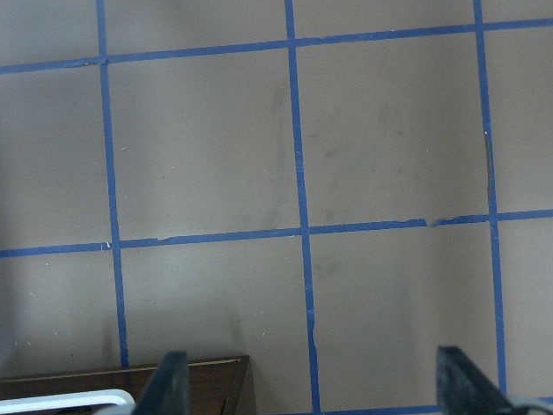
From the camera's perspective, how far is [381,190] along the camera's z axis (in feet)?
1.702

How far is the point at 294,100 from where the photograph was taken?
0.521m

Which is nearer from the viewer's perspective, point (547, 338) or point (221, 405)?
point (221, 405)

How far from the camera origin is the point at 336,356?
0.521 metres

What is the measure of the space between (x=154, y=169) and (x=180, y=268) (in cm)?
13.1

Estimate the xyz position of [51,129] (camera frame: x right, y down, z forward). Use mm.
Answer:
(-291, -101, 530)

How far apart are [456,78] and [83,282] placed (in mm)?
543

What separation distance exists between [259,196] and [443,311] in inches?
10.84

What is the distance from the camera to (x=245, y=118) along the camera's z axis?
1.717 feet

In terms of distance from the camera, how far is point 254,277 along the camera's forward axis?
0.524 m

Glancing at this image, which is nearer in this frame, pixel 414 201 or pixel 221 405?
pixel 221 405

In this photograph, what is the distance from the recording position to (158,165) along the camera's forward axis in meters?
0.526

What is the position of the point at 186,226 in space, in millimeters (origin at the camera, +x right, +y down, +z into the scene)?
(-116, 24, 526)

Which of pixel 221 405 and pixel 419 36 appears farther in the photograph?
pixel 419 36

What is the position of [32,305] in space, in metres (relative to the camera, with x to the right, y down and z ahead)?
(-0.318, 0.127, 0.531)

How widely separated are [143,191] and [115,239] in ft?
0.235

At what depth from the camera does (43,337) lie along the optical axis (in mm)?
531

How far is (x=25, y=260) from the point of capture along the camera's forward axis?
531mm

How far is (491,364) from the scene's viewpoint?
51.6 centimetres

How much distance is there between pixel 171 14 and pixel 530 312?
59.5cm

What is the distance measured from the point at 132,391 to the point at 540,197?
1.797 feet
